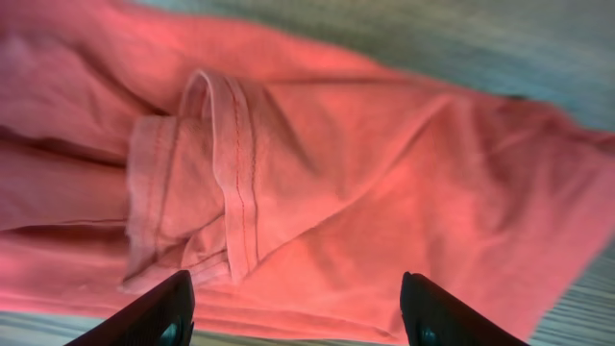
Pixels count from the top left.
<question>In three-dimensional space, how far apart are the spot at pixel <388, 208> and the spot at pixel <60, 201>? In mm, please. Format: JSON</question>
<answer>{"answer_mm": 184}</answer>
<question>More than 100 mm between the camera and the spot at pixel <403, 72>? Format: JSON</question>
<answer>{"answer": true}</answer>
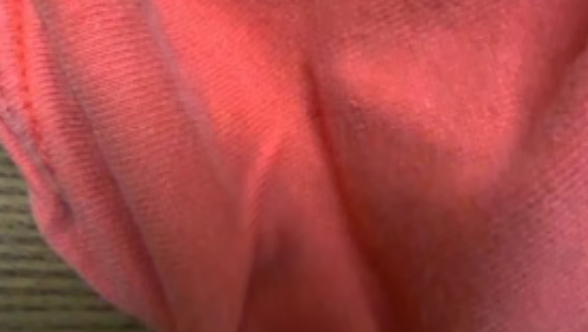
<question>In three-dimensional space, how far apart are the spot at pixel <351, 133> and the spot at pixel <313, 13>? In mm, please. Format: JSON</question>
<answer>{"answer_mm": 20}</answer>
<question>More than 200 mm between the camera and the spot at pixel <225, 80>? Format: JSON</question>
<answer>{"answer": false}</answer>
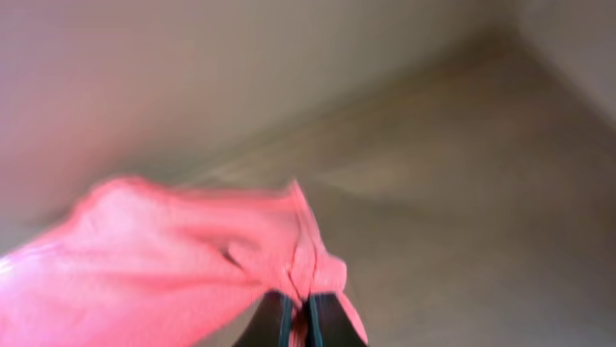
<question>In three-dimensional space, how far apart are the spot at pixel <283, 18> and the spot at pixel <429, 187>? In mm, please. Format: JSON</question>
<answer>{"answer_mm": 363}</answer>
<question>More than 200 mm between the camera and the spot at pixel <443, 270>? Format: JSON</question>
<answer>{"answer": true}</answer>
